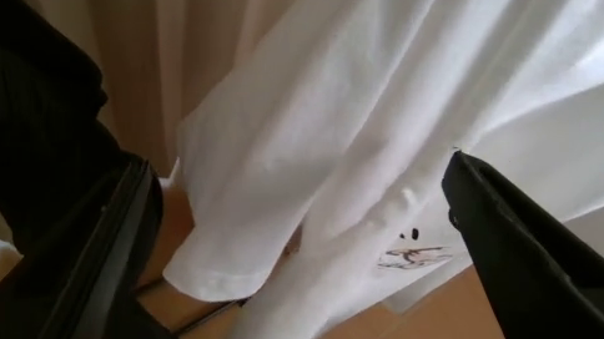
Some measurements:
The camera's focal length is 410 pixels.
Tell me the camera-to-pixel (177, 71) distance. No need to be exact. ~1.01m
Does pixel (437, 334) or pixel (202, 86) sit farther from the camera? pixel (437, 334)
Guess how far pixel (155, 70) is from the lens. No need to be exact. ~0.97m
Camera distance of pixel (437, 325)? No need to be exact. ~1.34m
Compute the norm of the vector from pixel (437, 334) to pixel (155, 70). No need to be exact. ~1.17m
